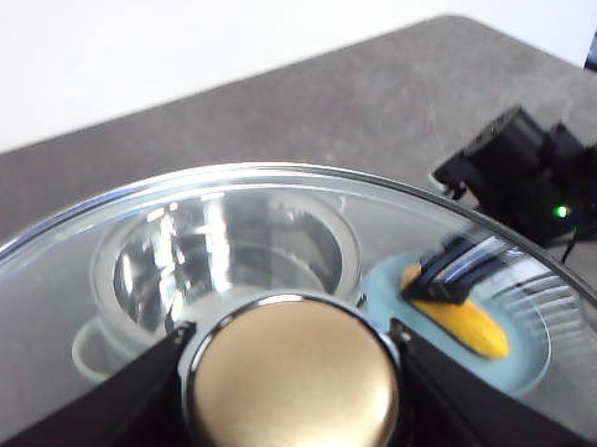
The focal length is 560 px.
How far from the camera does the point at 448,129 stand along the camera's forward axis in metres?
0.885

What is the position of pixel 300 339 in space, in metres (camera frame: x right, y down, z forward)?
(0.000, 0.022, 0.104)

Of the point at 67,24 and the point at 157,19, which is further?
the point at 157,19

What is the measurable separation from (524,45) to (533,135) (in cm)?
72.1

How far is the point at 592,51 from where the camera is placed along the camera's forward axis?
1825 millimetres

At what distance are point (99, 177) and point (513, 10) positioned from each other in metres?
1.060

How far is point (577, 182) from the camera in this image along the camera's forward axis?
470 millimetres

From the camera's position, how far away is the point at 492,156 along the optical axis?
1.606 feet

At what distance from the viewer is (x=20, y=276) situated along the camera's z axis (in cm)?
17.8

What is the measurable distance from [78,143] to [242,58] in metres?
0.321

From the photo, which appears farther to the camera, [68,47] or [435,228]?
[68,47]

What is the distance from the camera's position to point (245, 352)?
0.102 metres

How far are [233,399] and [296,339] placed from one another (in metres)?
0.016

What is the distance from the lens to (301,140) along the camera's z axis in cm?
86.0

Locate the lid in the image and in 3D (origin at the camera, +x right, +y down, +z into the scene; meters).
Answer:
(48,300), at (-0.081, 0.025, 0.183)

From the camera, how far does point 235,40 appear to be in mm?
964

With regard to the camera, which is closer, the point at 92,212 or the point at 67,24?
the point at 92,212

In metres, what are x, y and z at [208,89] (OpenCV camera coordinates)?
(-0.155, -0.232, 0.972)
